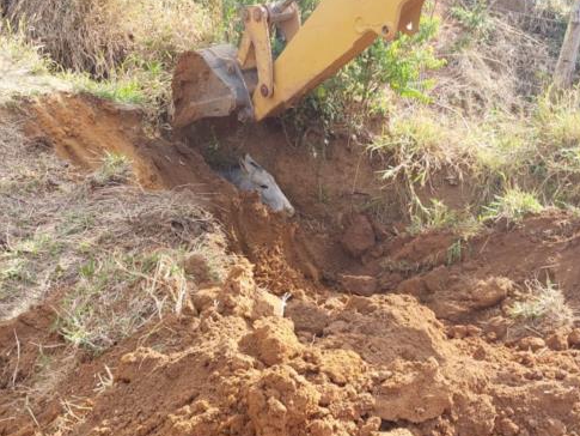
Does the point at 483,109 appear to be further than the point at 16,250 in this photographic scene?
Yes

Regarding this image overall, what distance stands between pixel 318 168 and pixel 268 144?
0.38 m

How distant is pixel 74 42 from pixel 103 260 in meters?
2.96

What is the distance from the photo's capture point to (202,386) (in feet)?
7.68

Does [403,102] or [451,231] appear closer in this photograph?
[451,231]

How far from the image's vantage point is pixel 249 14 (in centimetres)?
400

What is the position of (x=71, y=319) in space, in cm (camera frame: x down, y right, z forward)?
(42, -92, 296)

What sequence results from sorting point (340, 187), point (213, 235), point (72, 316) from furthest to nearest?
point (340, 187), point (213, 235), point (72, 316)

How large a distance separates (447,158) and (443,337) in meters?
2.03

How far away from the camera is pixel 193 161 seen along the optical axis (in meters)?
4.52

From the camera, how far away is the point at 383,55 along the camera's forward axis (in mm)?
4709

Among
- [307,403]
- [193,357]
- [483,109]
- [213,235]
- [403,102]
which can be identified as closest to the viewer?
[307,403]

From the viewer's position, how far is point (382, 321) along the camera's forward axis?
273 cm

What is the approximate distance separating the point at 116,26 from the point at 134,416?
413 cm

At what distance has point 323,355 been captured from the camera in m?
2.38

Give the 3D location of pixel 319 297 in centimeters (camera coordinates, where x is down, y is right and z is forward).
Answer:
(40, 15, 355)

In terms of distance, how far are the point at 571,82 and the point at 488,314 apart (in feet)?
19.7

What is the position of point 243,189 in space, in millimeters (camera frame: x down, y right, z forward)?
(-173, -291, 4425)

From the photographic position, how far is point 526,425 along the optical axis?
2192 millimetres

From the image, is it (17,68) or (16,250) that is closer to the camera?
(16,250)

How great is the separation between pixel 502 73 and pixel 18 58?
6.24 metres

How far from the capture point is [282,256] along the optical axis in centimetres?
386

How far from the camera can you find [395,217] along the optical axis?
4.61 metres
